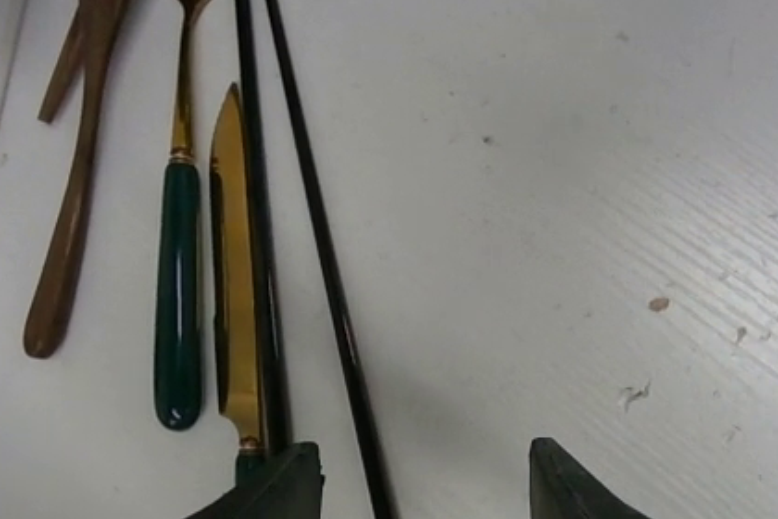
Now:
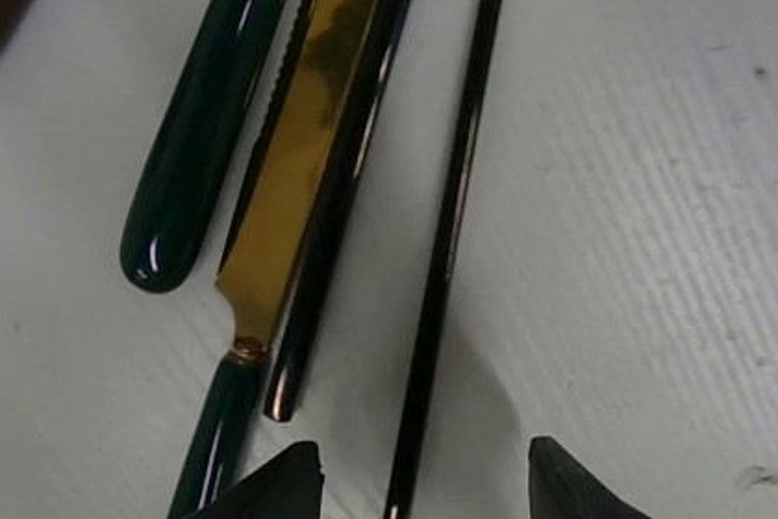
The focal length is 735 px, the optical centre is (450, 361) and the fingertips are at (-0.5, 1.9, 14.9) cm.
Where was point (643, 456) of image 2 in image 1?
[542, 413]
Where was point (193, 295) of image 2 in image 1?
[208, 425]
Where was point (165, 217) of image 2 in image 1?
[173, 385]
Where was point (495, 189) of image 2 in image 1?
[362, 284]
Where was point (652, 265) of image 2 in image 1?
[485, 280]
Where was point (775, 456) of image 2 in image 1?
[635, 375]
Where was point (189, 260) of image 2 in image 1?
[196, 405]
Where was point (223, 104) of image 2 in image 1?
[183, 315]
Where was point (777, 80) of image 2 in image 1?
[499, 138]
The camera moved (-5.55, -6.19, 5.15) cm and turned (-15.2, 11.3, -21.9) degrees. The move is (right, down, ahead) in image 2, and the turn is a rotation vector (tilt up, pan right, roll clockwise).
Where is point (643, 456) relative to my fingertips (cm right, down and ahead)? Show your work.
Same point in image 1: (542, 413)
Lens distortion: small
With the camera's turn undone = (542, 413) rotated by (15.2, -11.3, 21.9) degrees = (411, 224)
Shift in x = 411 − 643 = -232 px
Pixels from centre = 411 − 450 = -39 px
Depth = (focal length × move right − pixels from centre × move ahead) / shift = (735 × (-5.55) − (-39) × 5.15) / (-232) = (-4079.25 − (-200.85)) / (-232) = -3878.4 / (-232) = 16.7 cm
Right of the camera = (x − centre x) × depth / focal length = (643 − 450) × 16.7 / 735 = 4.4 cm
Down from the camera = (y − centre y) × depth / focal length = (456 − 361) × 16.7 / 735 = 2.2 cm
Offset = (right, down, depth) − fingertips = (4.4, 2.2, 16.7) − (-0.5, 1.9, 14.9) = (4.9, 0.3, 1.8) cm
Would the fingertips close on that exact spot? maybe
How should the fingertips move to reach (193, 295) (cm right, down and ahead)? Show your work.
Same point in image 1: (208, 425)
Lens distortion: small
With the camera's turn undone = (208, 425) rotated by (15.2, -11.3, 21.9) degrees = (58, 91)
Shift in y = 91 − 295 = -204 px
Pixels from centre = 91 − 361 = -270 px
Depth = (focal length × move down − pixels from centre × move ahead) / shift = (735 × (-6.19) − (-270) × 5.15) / (-204) = (-4549.65 − (-1390.5)) / (-204) = -3159.15 / (-204) = 15.5 cm
Right of the camera = (x − centre x) × depth / focal length = (193 − 450) × 15.5 / 735 = -5.4 cm
Down from the camera = (y − centre y) × depth / focal length = (295 − 361) × 15.5 / 735 = -1.4 cm
Offset = (right, down, depth) − fingertips = (-5.4, -1.4, 15.5) − (-0.5, 1.9, 14.9) = (-4.9, -3.3, 0.6) cm
Would the fingertips close on that exact spot? no
